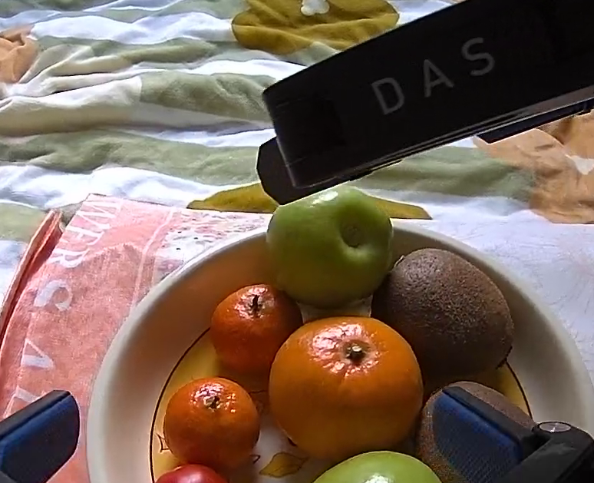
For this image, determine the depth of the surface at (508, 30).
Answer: approximately 8.3 cm
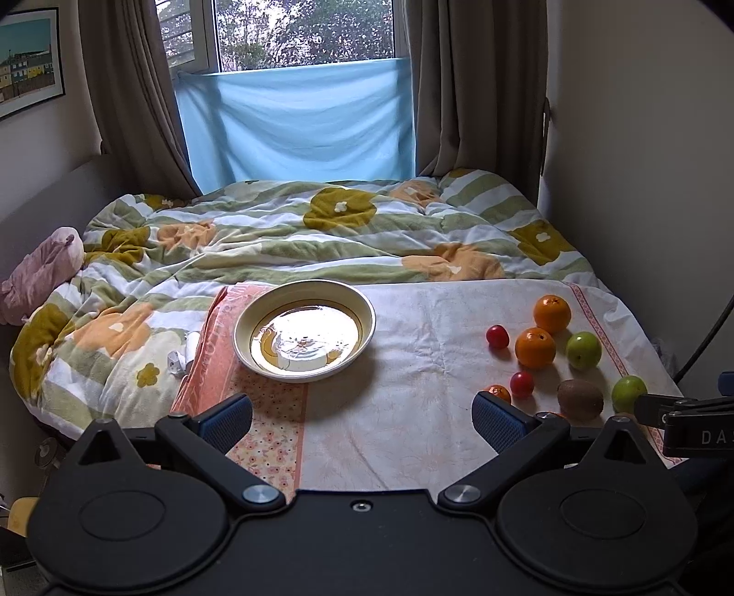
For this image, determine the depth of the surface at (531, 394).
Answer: approximately 39.1 cm
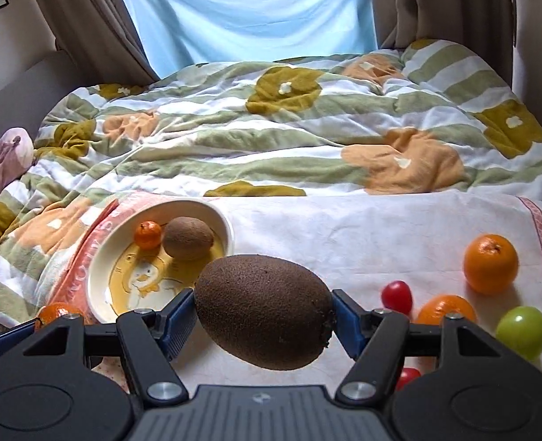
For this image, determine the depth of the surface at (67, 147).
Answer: approximately 104.1 cm
